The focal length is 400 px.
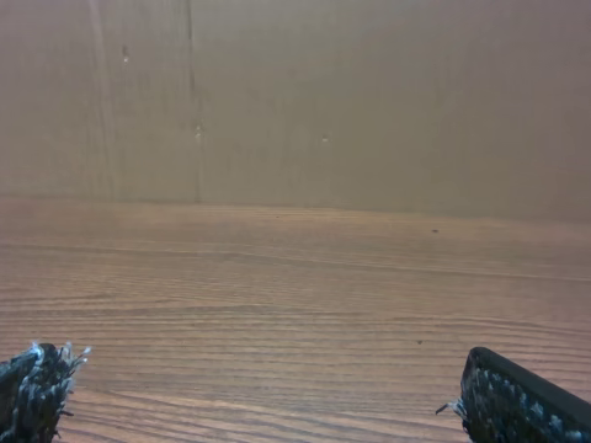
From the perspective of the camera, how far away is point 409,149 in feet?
1.97

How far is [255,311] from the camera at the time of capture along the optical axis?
0.40 metres

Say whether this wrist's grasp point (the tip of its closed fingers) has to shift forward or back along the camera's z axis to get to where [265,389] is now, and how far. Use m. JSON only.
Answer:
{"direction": "forward", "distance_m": 0.221}

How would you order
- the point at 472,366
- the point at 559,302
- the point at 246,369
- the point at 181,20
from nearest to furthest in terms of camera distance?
the point at 472,366 < the point at 246,369 < the point at 559,302 < the point at 181,20

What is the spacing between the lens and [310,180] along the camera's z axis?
62.4 cm

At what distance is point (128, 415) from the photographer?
0.29 metres

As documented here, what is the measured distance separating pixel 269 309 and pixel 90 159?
1.381ft

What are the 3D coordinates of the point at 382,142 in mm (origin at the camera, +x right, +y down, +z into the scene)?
(126, -117, 596)

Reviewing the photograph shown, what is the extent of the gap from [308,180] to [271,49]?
0.645 feet

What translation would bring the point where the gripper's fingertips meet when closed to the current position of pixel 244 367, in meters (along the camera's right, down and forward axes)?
(-0.037, 0.089, 0.241)

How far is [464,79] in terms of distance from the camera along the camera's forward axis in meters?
0.56

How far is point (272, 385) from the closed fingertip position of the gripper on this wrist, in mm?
246

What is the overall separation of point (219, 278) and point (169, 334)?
0.10 m

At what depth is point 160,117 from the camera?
0.59 metres

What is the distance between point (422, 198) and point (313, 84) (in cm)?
24.1

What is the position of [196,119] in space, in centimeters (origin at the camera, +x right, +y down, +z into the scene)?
(-15.0, -15.3, 59.4)

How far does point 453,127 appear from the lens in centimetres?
58.4

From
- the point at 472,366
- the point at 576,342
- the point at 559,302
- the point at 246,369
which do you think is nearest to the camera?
the point at 472,366

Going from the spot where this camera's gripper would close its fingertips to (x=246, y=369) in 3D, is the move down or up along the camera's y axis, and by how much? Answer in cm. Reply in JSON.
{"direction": "down", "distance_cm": 9.0}

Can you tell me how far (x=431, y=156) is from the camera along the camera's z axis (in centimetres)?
60.2

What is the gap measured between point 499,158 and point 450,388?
0.39 meters

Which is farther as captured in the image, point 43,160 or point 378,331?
point 43,160

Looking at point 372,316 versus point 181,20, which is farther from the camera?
point 181,20

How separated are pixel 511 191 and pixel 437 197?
0.351 ft

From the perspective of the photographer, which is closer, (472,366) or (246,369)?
(472,366)

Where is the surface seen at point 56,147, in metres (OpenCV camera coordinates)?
(-0.389, -0.121, 0.620)

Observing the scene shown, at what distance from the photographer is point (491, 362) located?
8.8 centimetres
